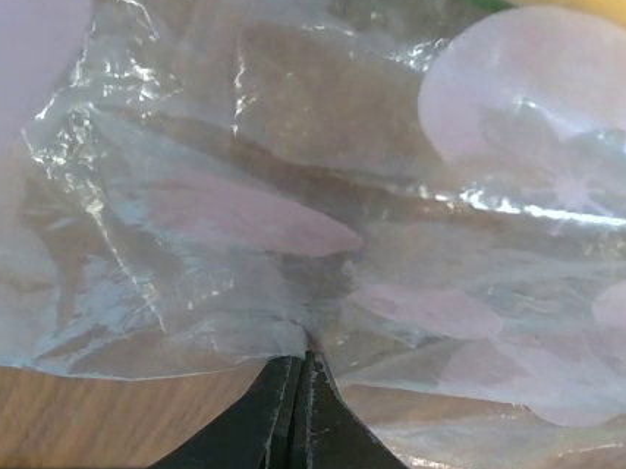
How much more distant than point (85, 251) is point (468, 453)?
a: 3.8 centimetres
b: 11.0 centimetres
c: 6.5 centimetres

a: 3.8 centimetres

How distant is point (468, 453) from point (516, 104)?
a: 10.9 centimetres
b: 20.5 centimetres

a: 10.9 centimetres

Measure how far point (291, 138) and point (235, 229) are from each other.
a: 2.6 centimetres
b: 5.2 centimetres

a: 2.6 centimetres

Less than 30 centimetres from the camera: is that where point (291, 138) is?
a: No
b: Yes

b: Yes

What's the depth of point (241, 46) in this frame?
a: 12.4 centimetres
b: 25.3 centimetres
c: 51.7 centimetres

a: 12.4 centimetres

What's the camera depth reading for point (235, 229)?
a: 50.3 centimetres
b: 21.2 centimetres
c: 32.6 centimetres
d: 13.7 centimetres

d: 13.7 centimetres

